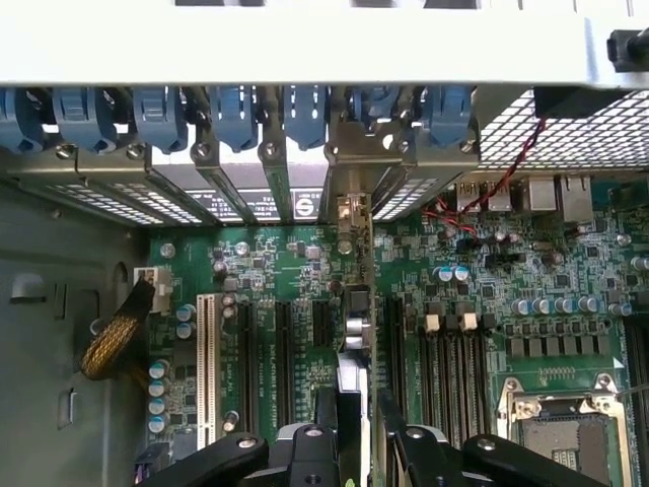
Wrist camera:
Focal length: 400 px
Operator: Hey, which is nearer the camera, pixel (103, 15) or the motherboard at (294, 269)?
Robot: pixel (103, 15)
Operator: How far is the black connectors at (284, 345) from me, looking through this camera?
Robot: 0.222 m
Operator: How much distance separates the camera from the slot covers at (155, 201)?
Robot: 0.161 m
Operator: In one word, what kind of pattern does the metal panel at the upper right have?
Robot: Mesh
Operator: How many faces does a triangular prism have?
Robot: A triangular prism has five faces.
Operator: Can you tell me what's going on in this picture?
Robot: A black gripper is reaching into an open computer case, holding a narrow upright card over a circuit board with rows of slots and a processor socket.
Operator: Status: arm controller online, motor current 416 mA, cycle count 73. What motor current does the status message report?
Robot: The reported motor current is 416 mA.
